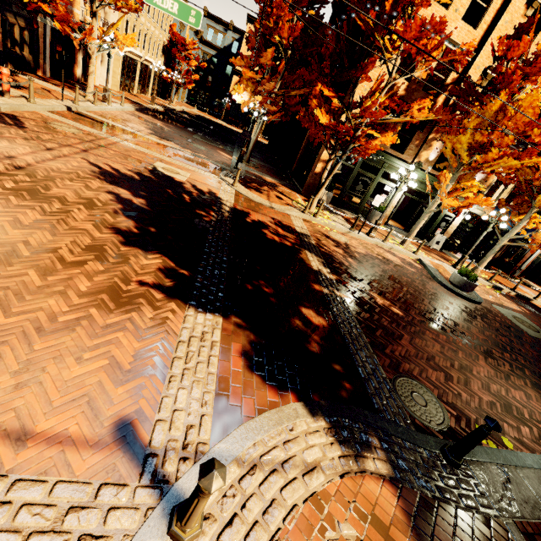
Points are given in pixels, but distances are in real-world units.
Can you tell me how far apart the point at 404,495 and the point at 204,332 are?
10.6 ft

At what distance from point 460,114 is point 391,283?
30.3ft

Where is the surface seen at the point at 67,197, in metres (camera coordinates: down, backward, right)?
(-1.61, -5.97, -4.49)

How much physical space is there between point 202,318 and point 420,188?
1748cm

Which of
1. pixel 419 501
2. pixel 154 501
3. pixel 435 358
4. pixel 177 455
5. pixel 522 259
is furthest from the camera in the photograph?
pixel 522 259

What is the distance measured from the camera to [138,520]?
2.17m

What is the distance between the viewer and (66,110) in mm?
12312

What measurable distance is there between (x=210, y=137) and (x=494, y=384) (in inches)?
984

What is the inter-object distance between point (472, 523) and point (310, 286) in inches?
183

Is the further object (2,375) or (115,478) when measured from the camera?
(2,375)

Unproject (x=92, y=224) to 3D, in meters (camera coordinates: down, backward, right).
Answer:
(-0.93, -5.47, -3.60)

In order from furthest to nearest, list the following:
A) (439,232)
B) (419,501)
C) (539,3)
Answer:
(439,232) → (539,3) → (419,501)

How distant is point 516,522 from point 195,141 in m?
21.3

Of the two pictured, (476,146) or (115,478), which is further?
(476,146)

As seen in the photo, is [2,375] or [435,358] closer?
[2,375]

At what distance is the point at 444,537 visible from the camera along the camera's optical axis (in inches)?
113

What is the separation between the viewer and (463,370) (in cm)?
623

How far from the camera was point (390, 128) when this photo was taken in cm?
1159

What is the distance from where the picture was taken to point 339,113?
42.7ft

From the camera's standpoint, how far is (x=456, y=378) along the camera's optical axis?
5836 mm

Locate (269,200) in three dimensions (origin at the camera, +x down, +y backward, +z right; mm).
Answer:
(-3247, -12594, -59)

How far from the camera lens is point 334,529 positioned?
2631mm

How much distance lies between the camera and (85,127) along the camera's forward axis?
11.2 m
